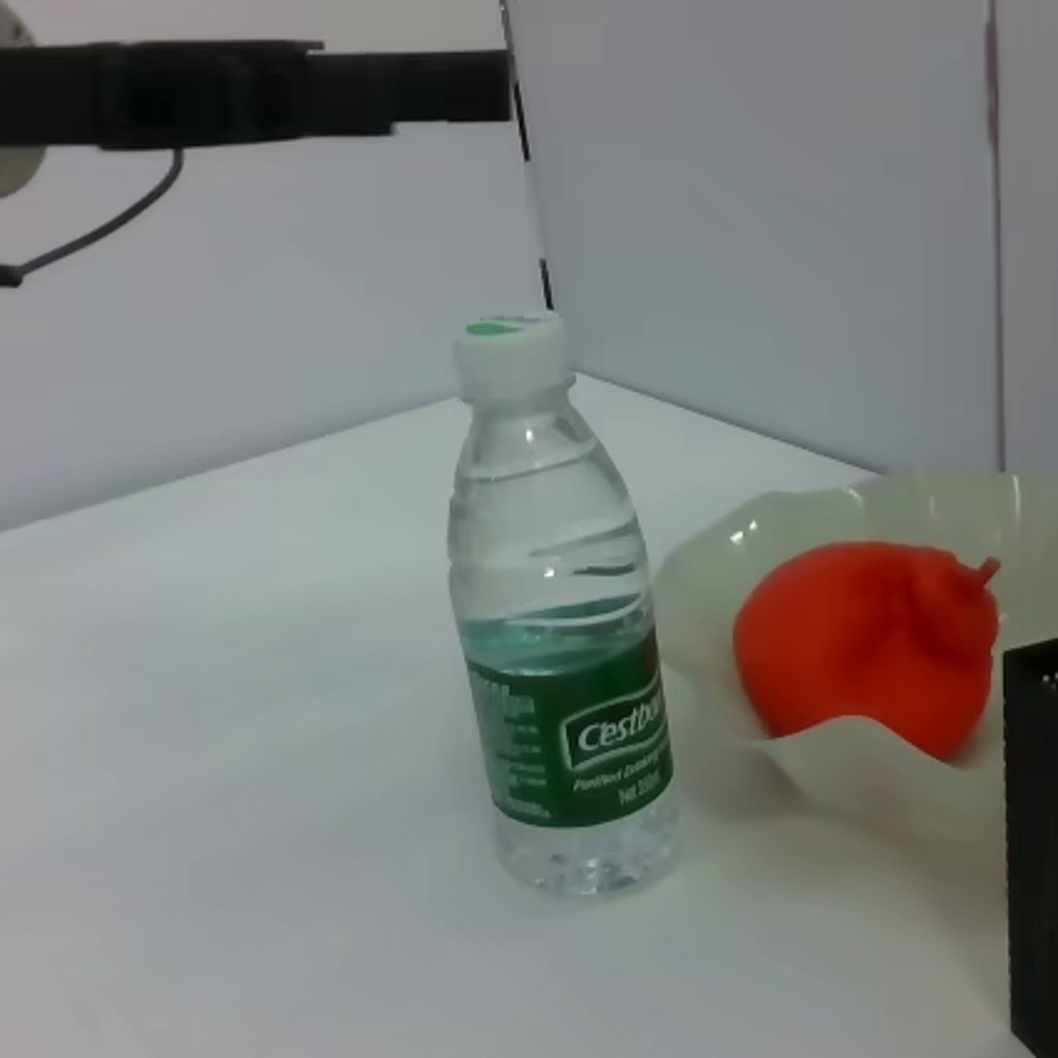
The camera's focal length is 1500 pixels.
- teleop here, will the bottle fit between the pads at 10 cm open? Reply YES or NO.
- YES
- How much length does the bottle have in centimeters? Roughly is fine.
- About 18 cm
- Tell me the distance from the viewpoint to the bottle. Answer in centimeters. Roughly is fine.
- About 43 cm
